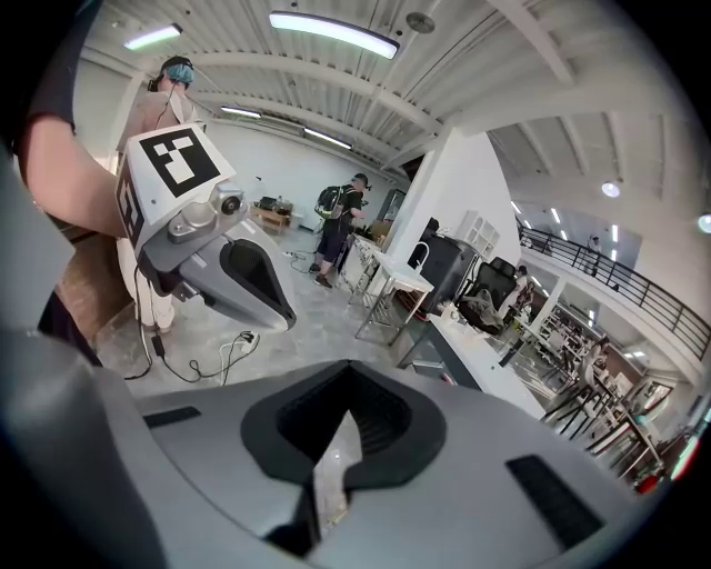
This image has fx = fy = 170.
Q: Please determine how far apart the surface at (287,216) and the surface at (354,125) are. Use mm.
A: Approx. 2694 millimeters.
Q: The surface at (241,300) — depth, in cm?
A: Approx. 12.5 centimeters.
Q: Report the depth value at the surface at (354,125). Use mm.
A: Approx. 2946 millimeters.
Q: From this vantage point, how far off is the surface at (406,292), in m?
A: Approx. 2.194 meters.
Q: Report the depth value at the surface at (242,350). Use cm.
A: Approx. 101.8 centimeters.
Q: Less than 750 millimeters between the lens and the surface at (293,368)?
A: No.
